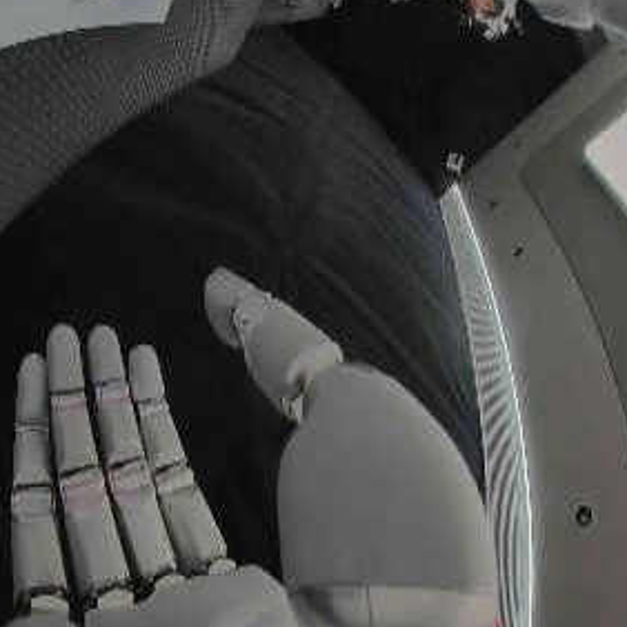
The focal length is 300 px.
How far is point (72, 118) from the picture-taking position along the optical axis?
21.0 centimetres

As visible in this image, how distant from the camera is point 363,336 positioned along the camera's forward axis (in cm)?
120.0

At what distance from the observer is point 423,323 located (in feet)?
5.478

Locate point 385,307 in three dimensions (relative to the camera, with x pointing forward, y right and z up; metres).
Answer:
(1.420, 0.337, 0.027)

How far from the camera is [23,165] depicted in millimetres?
169

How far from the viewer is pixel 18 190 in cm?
17.4

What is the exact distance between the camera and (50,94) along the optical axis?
0.543ft

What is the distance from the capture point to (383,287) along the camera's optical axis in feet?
4.870

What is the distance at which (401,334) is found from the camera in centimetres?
143.4

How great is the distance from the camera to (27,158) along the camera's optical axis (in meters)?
0.171
